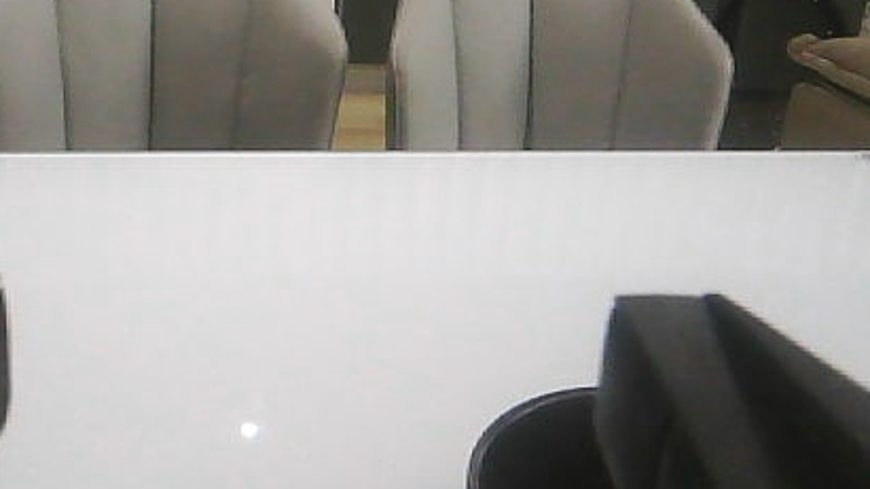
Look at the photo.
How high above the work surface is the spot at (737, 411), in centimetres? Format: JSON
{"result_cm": 28.9}

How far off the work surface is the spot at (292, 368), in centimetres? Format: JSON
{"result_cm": 0.0}

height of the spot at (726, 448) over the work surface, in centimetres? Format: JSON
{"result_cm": 28.9}

